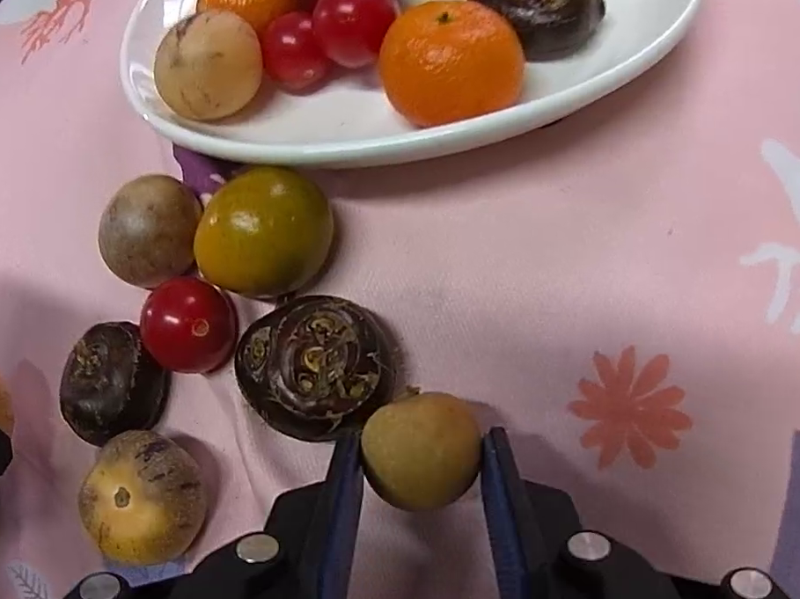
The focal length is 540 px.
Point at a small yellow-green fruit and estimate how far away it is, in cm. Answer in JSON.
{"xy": [422, 452], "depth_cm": 12.1}
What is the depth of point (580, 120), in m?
0.172
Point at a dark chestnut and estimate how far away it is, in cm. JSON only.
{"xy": [314, 366], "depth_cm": 13.9}
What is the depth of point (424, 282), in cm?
16.1
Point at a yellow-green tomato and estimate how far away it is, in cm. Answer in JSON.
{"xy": [263, 232], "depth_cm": 14.2}
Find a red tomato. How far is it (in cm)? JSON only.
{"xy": [188, 322], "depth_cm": 14.4}
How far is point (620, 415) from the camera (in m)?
0.136
